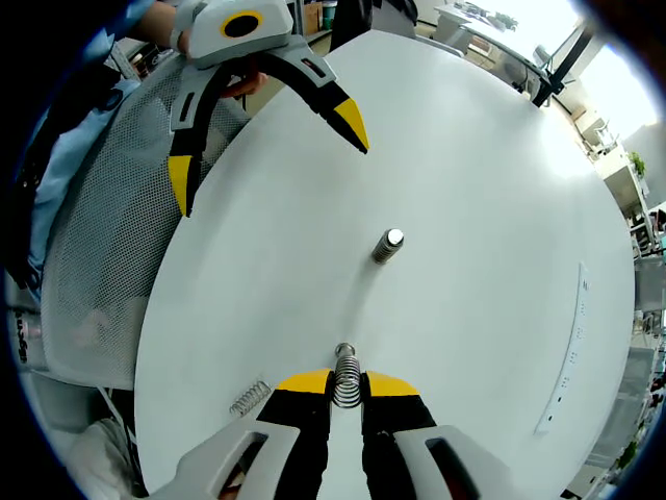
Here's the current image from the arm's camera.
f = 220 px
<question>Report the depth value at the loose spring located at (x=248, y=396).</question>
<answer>7 in</answer>
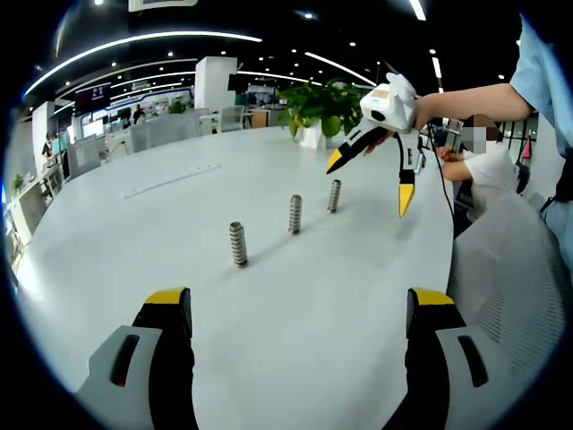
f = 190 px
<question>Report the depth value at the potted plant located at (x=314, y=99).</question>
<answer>24 in</answer>
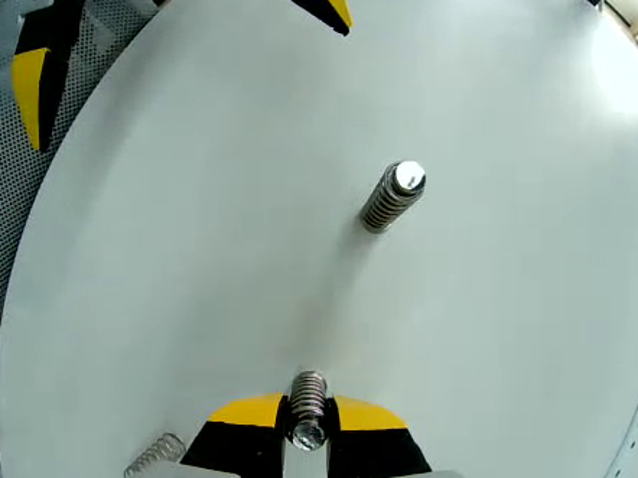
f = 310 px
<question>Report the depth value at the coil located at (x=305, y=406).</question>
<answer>4 in</answer>
